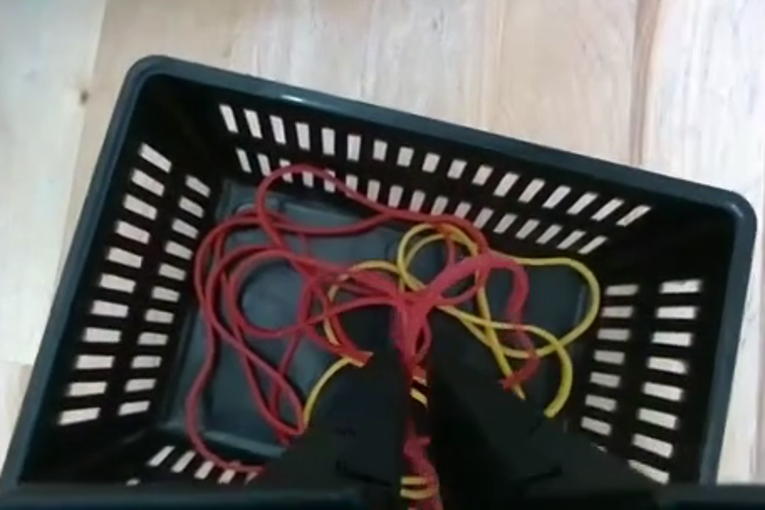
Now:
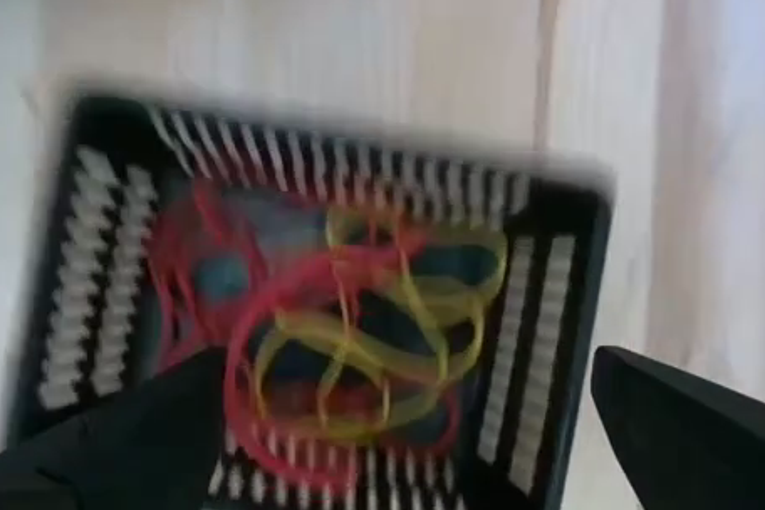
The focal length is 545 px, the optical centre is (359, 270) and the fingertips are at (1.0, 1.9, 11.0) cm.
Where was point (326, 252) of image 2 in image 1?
[394, 270]
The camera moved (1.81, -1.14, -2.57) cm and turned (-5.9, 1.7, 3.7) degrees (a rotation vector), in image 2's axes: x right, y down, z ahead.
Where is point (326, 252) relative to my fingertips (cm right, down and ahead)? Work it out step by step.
Match in image 1: (394, 270)
Lens distortion: small
Without the rotation = (394, 270) rotated by (5.9, -1.7, -3.7) degrees = (376, 212)
Shift in x = 376 - 326 = 50 px
Pixels from centre = 376 - 359 = 17 px
Depth = (focal length · move right - pixels from centre · move ahead) / shift = (545 · 1.81 - 17 · (-2.57)) / 50 = (986.45 - (-43.69)) / 50 = 1030.14 / 50 = 20.6 cm
Right of the camera = (x - centre x) · depth / focal length = (326 - 359) · 20.6 / 545 = -1.2 cm
Down from the camera = (y - centre y) · depth / focal length = (252 - 270) · 20.6 / 545 = -0.7 cm
From the fingertips = (right, down, depth) - fingertips = (-1.2, -0.7, 20.6) - (1.0, 1.9, 11.0) = (-2.2, -2.6, 9.6) cm
Between the fingers? no
